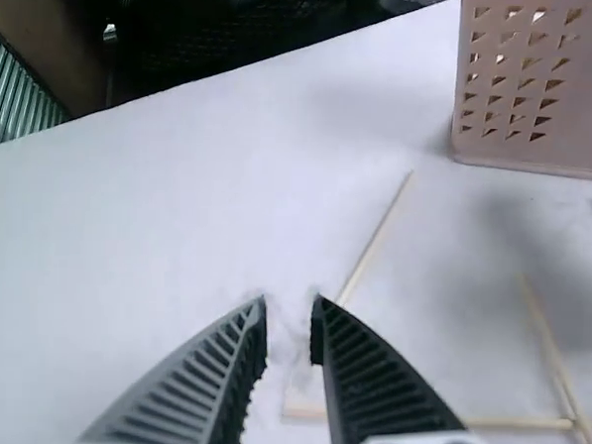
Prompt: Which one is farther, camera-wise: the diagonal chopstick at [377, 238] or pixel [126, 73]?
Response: Pixel [126, 73] is further.

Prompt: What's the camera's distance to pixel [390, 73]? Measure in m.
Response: It's roughly 0.371m from the lens.

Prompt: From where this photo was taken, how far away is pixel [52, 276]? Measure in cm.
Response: Around 32.4cm.

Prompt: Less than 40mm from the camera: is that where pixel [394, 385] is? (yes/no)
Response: No.

